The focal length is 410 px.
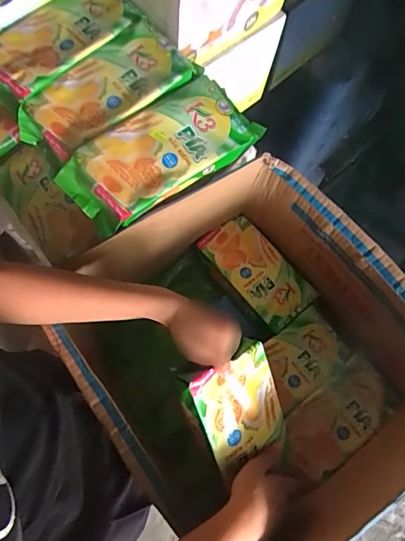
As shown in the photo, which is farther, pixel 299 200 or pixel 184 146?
pixel 299 200

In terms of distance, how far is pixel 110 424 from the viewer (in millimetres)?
465

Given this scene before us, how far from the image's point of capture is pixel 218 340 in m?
0.452

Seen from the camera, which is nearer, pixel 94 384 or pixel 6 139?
pixel 94 384

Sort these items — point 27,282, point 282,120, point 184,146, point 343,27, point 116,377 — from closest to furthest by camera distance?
point 27,282, point 184,146, point 116,377, point 343,27, point 282,120

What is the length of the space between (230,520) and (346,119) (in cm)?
96.1

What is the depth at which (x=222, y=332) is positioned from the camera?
1.485ft

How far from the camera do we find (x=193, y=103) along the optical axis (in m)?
0.525

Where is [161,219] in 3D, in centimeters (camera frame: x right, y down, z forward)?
(-5.6, -7.0, 56.6)

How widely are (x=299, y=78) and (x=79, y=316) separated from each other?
82.7 centimetres

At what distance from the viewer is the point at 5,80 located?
1.739ft

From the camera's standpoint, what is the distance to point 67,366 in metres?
0.484

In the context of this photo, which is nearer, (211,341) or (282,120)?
(211,341)

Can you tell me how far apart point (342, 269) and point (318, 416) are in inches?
9.23

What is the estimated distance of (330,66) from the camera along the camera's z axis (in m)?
0.905

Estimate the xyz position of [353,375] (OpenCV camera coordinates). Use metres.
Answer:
(0.242, 0.168, 0.661)

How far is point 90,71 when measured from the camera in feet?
1.761

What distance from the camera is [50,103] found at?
20.72 inches

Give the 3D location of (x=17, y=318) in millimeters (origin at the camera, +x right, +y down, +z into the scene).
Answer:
(-209, 54, 466)

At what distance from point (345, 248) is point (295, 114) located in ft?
2.154

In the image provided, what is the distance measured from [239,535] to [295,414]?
0.876 feet

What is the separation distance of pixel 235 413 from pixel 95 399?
0.164 metres

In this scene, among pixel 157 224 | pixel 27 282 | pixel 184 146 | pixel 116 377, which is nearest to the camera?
pixel 27 282
